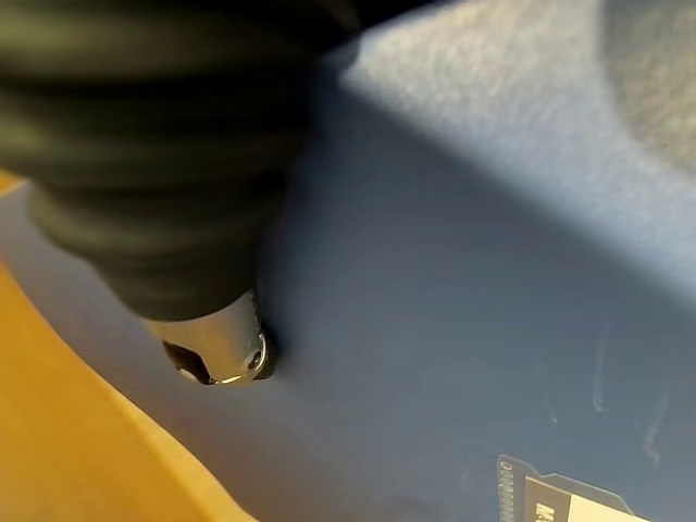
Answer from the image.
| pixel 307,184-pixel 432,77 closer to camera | pixel 432,77 |
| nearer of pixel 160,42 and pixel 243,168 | pixel 160,42 |
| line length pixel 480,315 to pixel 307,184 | 5.3 centimeters |
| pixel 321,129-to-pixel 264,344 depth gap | 4.6 centimeters |
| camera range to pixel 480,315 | 8.3 centimeters |
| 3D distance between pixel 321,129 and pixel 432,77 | 2.5 centimeters |
